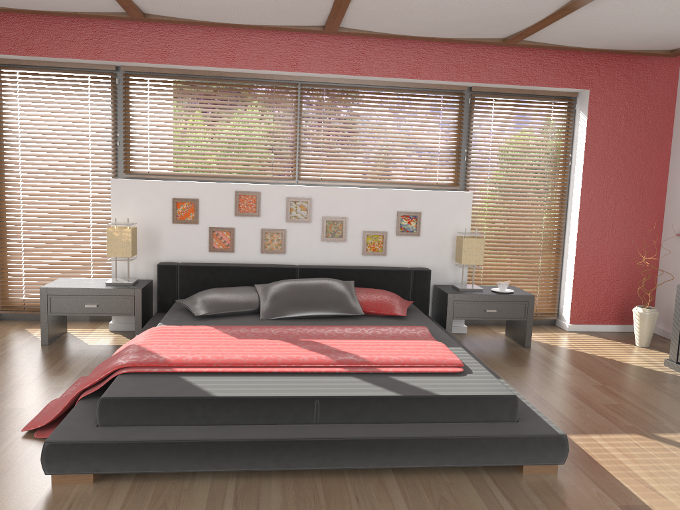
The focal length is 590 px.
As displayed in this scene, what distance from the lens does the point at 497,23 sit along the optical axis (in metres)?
3.95

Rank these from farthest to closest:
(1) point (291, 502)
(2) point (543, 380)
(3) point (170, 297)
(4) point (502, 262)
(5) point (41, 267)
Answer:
(4) point (502, 262) > (5) point (41, 267) > (3) point (170, 297) > (2) point (543, 380) > (1) point (291, 502)

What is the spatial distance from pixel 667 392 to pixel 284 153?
3.30 metres

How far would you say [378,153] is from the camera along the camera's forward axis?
503cm

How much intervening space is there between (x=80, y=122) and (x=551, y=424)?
4.10 metres

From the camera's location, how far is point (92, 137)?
15.8 feet

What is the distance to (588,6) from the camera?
3628mm

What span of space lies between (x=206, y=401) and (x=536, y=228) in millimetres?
3713

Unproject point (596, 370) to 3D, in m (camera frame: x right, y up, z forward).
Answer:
(1.80, -0.81, 4.12)

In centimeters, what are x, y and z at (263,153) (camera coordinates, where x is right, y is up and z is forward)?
(-64, 86, 499)

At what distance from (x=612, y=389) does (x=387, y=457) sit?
6.54 ft

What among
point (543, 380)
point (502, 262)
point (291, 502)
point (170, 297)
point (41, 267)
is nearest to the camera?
point (291, 502)

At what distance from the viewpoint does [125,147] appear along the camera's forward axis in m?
4.83

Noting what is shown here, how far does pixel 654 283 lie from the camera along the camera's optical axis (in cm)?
530

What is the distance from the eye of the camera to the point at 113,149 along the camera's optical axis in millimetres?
4791

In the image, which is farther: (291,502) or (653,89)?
(653,89)

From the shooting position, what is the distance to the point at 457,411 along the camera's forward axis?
2.65 meters

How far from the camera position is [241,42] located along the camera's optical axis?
4.63 meters

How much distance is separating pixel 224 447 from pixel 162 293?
236 centimetres

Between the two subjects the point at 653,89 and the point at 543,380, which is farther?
the point at 653,89

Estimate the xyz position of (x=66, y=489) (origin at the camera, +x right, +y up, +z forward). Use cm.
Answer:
(-108, -92, 232)

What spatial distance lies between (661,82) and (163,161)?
4.28 metres

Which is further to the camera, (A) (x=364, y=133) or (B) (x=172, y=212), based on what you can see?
(A) (x=364, y=133)
